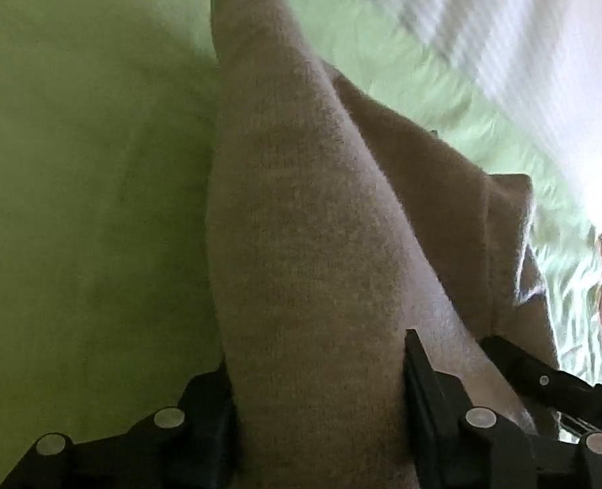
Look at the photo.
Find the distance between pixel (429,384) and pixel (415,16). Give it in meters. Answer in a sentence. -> They're about 0.290m apart.
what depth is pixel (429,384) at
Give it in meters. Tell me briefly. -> Around 0.092m.
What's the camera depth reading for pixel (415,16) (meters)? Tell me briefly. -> Roughly 0.281m from the viewpoint.
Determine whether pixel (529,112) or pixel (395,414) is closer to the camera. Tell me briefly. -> Pixel (395,414), it seems.
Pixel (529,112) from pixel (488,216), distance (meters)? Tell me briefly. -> Just about 0.334m.
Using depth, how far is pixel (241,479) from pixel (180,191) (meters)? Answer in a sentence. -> The distance is about 0.127m.
